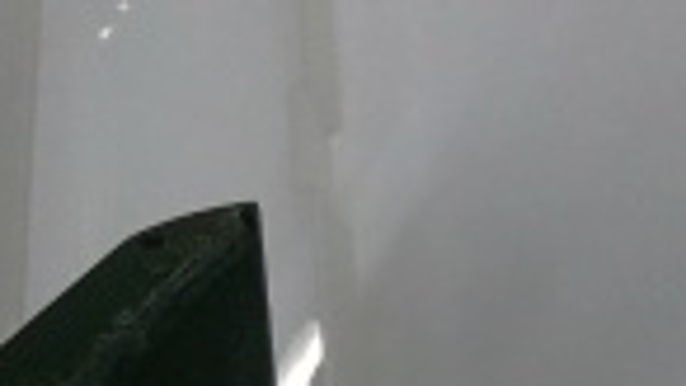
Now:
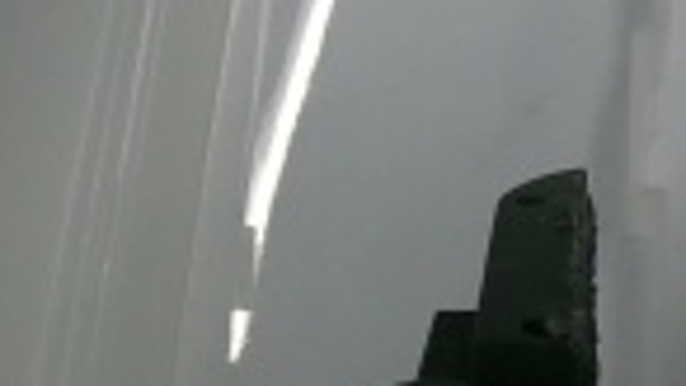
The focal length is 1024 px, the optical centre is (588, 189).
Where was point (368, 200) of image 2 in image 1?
out of view
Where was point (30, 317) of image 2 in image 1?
out of view
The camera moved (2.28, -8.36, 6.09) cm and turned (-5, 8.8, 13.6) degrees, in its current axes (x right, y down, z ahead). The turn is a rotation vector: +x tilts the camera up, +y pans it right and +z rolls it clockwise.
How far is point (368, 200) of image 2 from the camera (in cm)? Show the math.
Same point in image 1: out of view, so can't triangulate
Depth by eye ≈ 15.1 cm
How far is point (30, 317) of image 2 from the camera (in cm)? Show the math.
Same point in image 1: out of view, so can't triangulate
Depth by eye ≈ 15.0 cm
